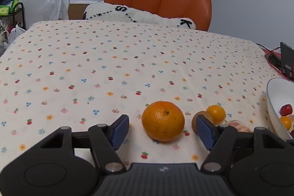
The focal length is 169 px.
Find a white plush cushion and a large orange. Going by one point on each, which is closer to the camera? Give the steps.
White plush cushion: at (140, 13), depth: about 64.9 cm
Large orange: at (163, 121), depth: about 15.2 cm
Compare the depths: 15.2 < 64.9
Closer: large orange
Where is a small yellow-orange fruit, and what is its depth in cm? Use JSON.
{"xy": [216, 113], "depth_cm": 19.6}
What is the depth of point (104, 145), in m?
0.08
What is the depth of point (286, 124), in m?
0.20
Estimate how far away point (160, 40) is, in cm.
36.2
